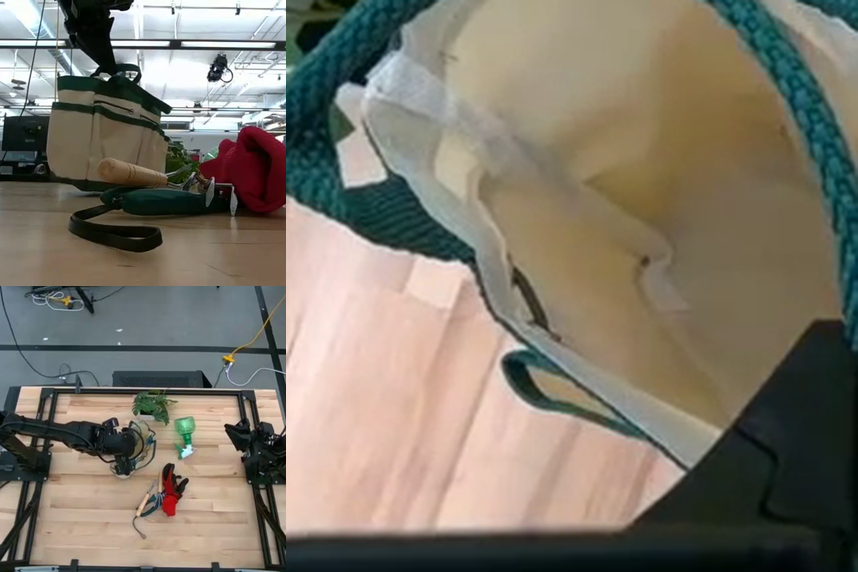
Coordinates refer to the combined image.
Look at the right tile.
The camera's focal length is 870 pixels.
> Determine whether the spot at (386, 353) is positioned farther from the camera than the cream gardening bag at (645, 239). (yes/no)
yes
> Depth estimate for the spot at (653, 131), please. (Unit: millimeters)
133 mm
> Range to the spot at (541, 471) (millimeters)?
330 mm
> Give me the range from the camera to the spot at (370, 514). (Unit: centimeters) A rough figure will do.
36 cm
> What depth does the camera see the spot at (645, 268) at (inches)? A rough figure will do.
6 in
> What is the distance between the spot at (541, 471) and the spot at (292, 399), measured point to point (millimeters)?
110 mm
